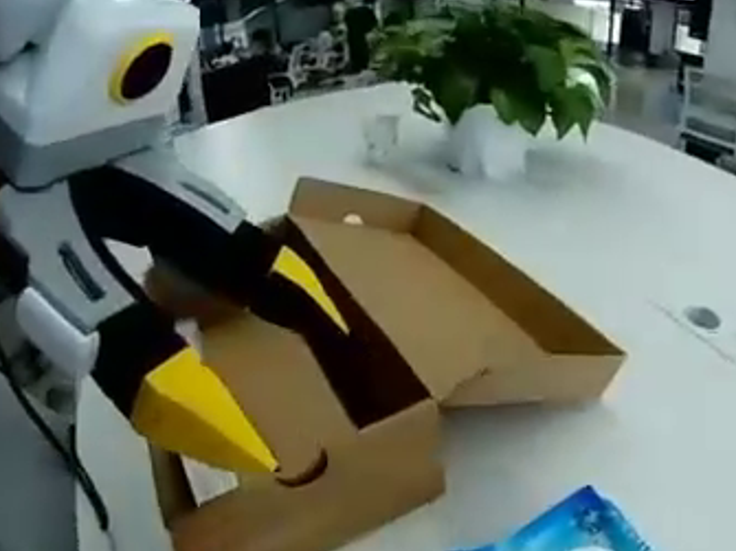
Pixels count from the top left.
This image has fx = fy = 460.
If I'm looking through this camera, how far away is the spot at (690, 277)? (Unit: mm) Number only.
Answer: 447
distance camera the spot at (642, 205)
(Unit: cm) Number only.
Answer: 62.2
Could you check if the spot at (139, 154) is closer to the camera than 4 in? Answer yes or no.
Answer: No
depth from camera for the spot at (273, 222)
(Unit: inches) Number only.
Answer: 17.9
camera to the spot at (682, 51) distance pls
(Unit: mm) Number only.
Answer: 4191
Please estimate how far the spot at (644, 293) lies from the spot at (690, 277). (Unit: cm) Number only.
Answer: 8.4
